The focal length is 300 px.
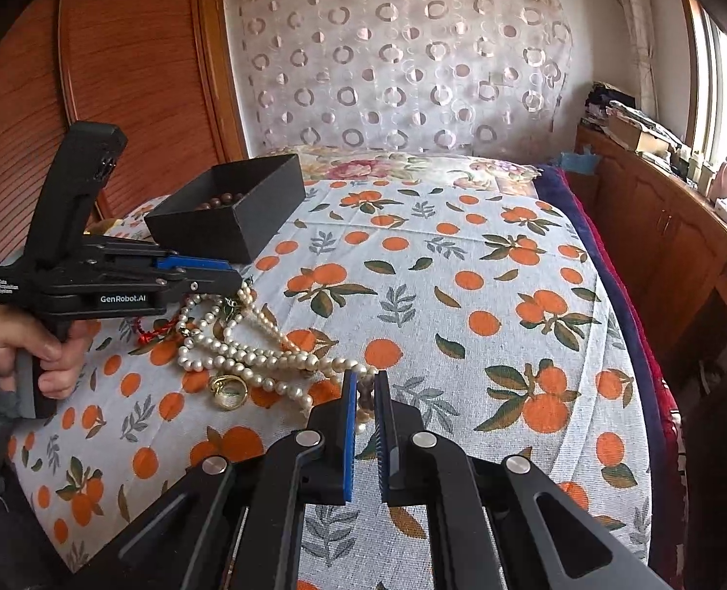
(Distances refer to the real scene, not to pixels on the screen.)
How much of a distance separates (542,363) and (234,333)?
19.6cm

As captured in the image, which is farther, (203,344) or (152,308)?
(203,344)

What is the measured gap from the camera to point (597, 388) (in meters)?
0.131

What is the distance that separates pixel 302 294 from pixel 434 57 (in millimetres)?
2004

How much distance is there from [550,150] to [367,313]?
2.133 m

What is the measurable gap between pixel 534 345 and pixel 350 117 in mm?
2129

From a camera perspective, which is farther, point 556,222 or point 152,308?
point 556,222

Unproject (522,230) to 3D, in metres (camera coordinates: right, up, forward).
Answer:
(0.151, 0.063, 0.254)

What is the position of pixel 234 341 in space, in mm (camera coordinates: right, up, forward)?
(-85, -30, 184)

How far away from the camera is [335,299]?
0.672ft

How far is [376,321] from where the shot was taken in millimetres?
188

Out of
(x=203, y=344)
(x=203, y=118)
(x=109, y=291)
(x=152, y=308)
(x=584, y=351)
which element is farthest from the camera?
(x=203, y=118)

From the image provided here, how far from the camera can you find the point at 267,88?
1770 mm

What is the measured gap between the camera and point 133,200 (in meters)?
0.820

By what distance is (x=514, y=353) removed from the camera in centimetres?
15.9

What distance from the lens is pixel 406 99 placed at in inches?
66.22

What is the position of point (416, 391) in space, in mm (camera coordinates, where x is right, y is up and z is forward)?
(28, -50, 149)

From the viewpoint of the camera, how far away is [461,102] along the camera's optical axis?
1.600 m

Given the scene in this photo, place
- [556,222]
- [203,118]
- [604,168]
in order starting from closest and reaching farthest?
1. [556,222]
2. [203,118]
3. [604,168]

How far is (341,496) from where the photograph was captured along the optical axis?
0.064m

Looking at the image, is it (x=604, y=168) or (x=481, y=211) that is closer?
(x=481, y=211)

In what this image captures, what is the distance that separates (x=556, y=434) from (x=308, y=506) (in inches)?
4.98

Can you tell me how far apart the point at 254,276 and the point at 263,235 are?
0.044 meters
